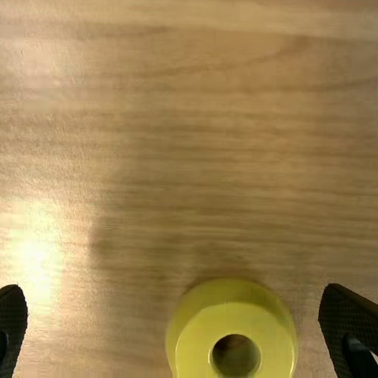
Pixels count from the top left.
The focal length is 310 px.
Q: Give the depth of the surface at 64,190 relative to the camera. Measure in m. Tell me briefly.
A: 0.120 metres.
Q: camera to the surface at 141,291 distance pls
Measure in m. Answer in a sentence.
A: That's 0.125 metres.
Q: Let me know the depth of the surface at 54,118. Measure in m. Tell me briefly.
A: 0.117 metres or so.
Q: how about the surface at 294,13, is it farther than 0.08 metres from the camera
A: yes
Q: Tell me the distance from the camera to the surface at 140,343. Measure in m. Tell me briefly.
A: Maybe 0.127 metres.
